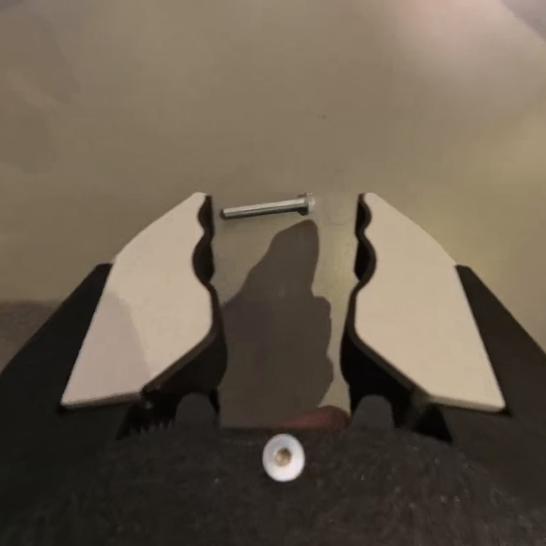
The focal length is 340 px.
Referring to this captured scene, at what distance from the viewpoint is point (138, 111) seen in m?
0.166

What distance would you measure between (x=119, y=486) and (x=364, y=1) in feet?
0.811

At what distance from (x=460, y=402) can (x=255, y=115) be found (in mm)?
159

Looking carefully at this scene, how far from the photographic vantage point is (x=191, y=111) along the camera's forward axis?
0.553ft

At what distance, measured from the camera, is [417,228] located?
10.2 centimetres

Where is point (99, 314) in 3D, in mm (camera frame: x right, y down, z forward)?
(-38, 8, 80)

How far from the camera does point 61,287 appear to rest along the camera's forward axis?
0.158 metres

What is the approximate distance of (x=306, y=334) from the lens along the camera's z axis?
168mm

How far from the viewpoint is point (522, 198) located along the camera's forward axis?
0.609ft

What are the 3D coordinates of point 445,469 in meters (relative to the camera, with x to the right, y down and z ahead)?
(0.024, 0.027, 0.052)

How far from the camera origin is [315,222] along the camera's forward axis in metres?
0.172

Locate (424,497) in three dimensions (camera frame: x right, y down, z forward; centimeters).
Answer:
(2.0, 2.9, 5.0)

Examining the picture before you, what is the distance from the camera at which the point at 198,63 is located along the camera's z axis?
0.170 meters

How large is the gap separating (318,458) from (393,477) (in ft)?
0.034

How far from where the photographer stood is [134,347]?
0.073 m
